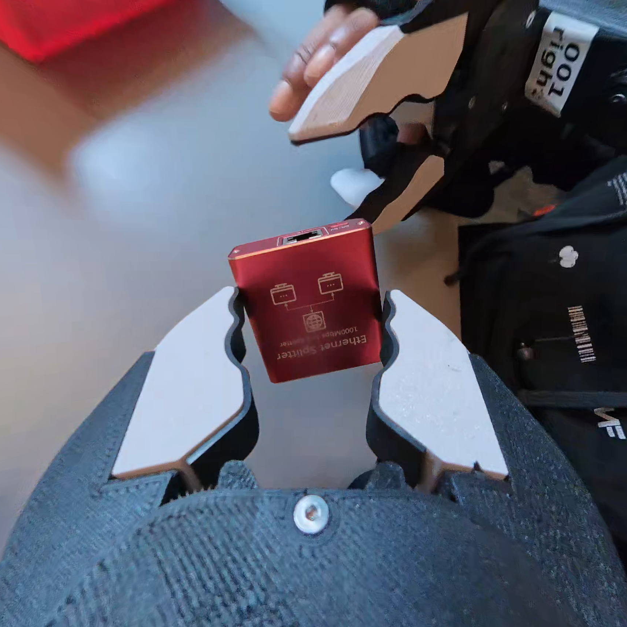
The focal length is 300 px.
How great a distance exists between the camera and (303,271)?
0.385ft

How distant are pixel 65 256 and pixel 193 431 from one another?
178mm

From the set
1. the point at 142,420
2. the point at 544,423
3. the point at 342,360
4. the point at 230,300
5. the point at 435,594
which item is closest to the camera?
the point at 435,594

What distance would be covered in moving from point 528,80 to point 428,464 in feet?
0.732

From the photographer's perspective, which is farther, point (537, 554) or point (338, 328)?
point (338, 328)

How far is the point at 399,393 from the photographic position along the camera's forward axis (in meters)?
0.077

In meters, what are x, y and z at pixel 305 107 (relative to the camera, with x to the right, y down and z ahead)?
(-0.003, -0.082, 0.117)

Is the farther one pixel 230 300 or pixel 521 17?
pixel 521 17

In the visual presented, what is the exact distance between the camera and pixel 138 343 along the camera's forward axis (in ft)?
0.600

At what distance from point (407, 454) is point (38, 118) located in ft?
0.935

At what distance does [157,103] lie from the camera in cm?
22.9

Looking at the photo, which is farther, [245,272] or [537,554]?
[245,272]

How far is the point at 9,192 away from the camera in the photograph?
0.176 m

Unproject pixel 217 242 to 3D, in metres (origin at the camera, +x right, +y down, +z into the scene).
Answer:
(-0.071, -0.053, 0.220)

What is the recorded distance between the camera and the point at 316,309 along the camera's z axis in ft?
0.408

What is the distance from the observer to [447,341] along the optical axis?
3.74 inches

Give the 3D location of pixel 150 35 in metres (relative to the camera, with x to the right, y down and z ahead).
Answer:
(-0.133, -0.228, 0.242)

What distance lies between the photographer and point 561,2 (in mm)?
145

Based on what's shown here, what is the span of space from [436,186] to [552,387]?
0.601ft

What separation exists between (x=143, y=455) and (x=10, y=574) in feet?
0.074

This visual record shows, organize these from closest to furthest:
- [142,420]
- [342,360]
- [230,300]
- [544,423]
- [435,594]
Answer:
[435,594], [142,420], [230,300], [342,360], [544,423]

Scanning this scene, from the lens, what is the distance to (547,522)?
5.3 cm

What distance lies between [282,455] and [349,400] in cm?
6.3
